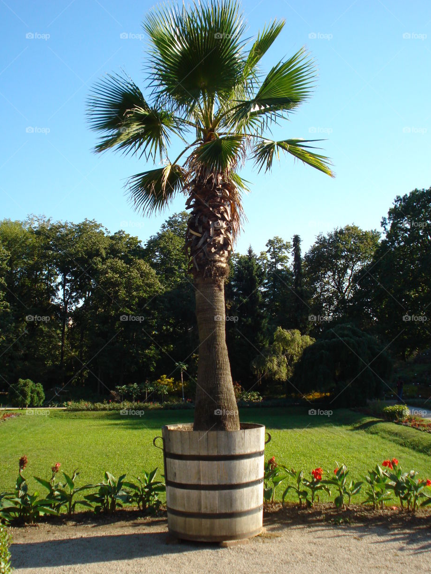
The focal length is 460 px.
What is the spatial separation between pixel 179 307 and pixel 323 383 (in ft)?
47.2

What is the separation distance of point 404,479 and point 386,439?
31.5 ft

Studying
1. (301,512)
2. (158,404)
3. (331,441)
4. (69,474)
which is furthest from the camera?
(158,404)

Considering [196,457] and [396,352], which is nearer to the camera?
[196,457]

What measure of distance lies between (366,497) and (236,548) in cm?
290

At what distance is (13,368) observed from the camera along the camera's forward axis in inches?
1278

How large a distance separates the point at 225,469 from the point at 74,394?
99.5 ft

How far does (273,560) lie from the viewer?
13.6 feet

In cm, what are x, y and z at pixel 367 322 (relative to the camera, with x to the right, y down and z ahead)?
(1225, 290, 3681)

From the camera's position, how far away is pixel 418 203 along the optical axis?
32.1 metres

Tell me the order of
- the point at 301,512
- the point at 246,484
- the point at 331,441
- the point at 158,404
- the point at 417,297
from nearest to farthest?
the point at 246,484 → the point at 301,512 → the point at 331,441 → the point at 158,404 → the point at 417,297

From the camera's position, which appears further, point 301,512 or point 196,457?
point 301,512

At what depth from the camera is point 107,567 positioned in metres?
4.04

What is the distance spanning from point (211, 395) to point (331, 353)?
20.4 metres

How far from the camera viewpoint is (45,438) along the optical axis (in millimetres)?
14293

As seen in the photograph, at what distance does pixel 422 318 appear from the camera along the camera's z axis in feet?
94.0

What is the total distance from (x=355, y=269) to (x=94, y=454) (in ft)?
116

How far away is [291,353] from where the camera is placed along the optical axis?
28.8 m

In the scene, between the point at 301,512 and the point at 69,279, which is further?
the point at 69,279

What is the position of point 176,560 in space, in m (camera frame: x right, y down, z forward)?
(-0.36, 2.52, 4.20)

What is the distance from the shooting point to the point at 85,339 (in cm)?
3760

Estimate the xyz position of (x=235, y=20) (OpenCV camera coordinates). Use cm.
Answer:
(25, -334, 577)

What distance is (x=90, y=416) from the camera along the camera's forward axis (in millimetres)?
21877
